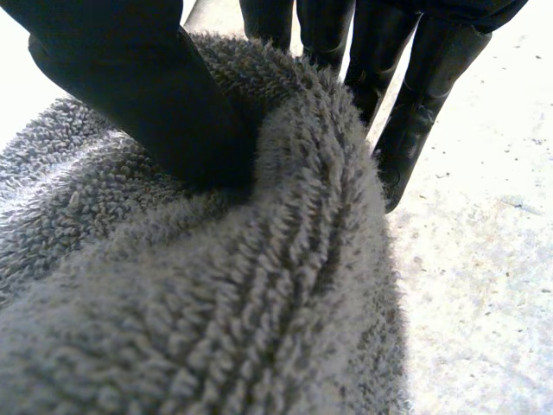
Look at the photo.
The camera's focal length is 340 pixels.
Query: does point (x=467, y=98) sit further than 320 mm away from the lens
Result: Yes
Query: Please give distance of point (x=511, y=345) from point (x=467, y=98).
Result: 45.0 cm
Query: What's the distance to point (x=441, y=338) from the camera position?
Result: 59.7 cm
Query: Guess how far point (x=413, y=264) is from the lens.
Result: 63.3 cm
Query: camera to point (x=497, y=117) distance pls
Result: 62.9 cm
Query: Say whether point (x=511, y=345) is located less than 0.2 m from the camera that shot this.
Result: No
